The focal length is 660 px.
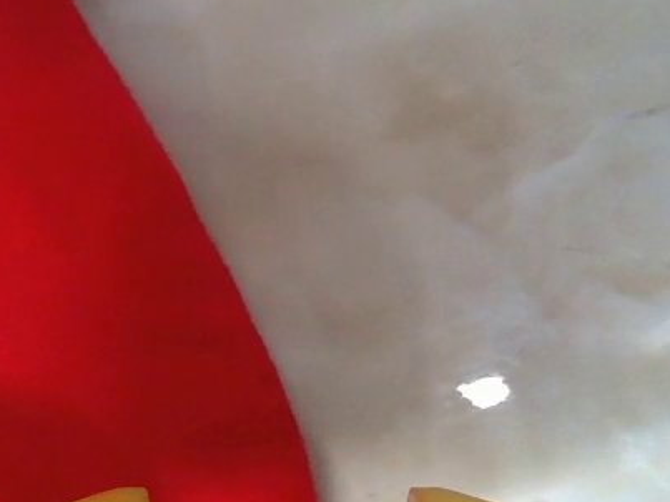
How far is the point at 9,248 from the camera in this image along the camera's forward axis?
99mm

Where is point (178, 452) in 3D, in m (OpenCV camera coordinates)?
(-0.026, 0.034, 0.107)

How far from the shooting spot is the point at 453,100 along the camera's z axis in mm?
105

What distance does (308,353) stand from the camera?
0.356 feet

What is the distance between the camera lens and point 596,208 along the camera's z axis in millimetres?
111

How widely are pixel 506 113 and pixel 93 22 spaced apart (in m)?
0.065

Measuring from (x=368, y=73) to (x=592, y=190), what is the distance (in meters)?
0.041

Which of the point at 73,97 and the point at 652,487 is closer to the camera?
the point at 73,97

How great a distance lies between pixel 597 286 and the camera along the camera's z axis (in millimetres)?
113

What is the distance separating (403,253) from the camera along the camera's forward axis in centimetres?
10.8

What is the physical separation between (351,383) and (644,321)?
0.166 ft

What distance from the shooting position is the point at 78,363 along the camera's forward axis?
0.103 meters

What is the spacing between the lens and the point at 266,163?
0.339ft

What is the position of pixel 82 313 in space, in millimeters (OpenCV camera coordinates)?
(-41, 10, 102)

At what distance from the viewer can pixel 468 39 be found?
0.104m

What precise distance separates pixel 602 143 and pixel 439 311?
0.122 ft

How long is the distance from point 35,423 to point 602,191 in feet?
0.330

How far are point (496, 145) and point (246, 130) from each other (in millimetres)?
40

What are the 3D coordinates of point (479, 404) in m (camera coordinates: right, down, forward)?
(0.025, 0.026, 0.113)
